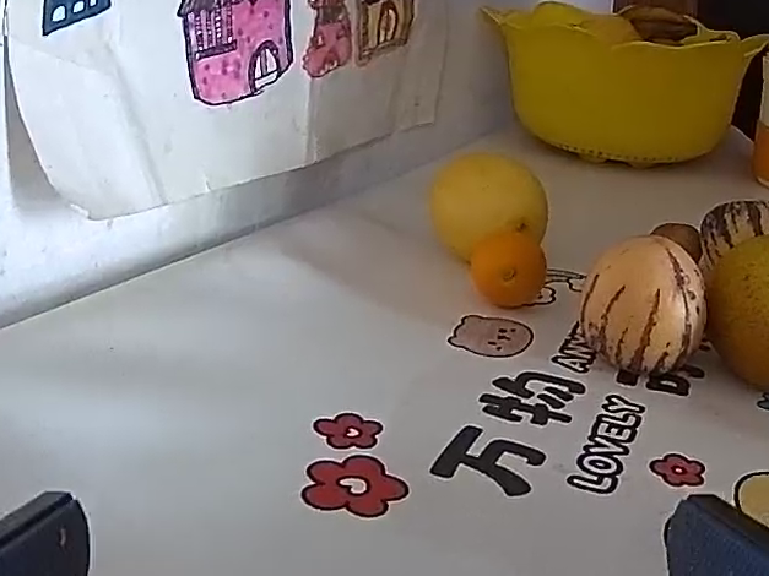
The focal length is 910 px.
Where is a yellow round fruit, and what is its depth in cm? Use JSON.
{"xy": [482, 191], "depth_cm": 41.4}
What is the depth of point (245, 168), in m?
0.42
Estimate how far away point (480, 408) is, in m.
0.31
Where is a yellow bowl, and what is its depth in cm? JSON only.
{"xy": [599, 92], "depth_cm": 58.9}
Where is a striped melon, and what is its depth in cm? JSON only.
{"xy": [646, 286], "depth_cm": 32.1}
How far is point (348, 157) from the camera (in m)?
0.51
